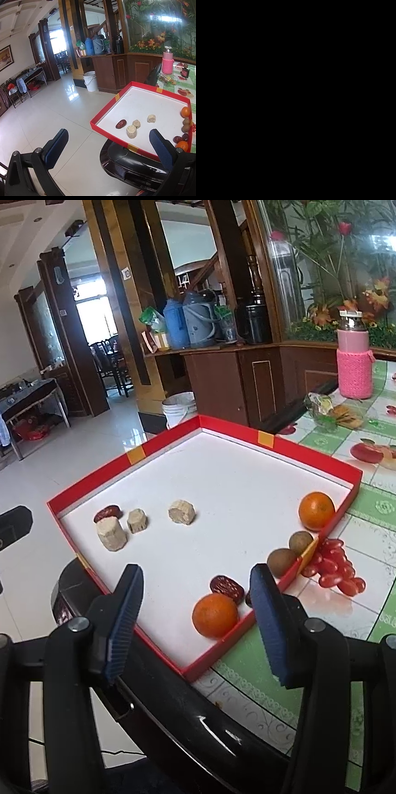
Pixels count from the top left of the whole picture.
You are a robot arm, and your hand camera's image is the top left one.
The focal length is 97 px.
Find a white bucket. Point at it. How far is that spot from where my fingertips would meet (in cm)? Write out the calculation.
Where the fingertips would meet: at (108, 126), depth ≈ 13.1 cm
White bucket: at (90, 81), depth ≈ 190.1 cm
Forward = object depth - fingertip depth = 190.1 - 13.1 = 177.0 cm
Right of the fingertips ≈ -36.6 cm
Down from the fingertips ≈ -42.8 cm
Straight-line distance = √(forward² + right² + down²) = √(177.0² + (-36.6)² + (-42.8)²) = 185.7 cm
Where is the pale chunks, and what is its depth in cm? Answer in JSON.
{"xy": [131, 131], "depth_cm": 21.0}
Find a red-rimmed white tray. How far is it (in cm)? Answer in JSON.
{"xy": [107, 110], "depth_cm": 29.3}
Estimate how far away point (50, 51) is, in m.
2.62
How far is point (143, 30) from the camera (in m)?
1.10
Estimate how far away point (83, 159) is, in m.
0.87
